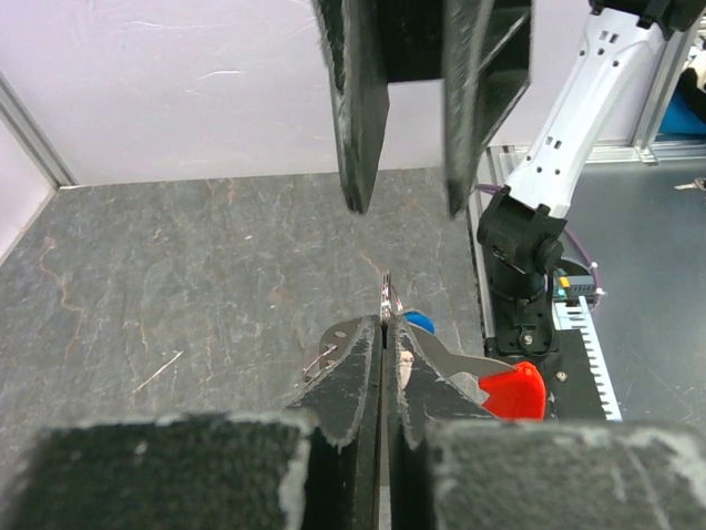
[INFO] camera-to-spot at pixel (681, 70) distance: 65.3 cm.
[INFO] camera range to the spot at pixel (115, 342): 63.1 cm.
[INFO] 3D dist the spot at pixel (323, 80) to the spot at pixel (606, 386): 57.7 cm.
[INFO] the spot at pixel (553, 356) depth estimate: 52.7 cm.
